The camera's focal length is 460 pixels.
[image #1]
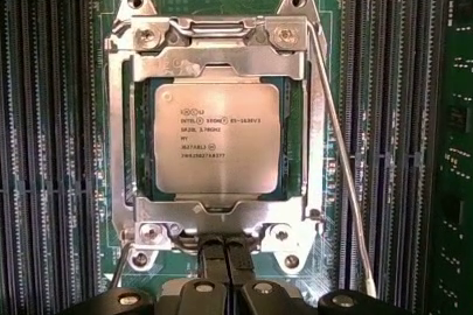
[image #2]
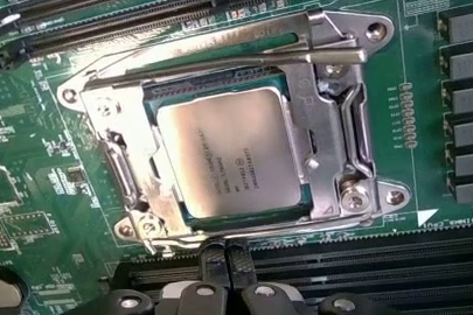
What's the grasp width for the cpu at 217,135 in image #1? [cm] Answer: 4.3 centimetres
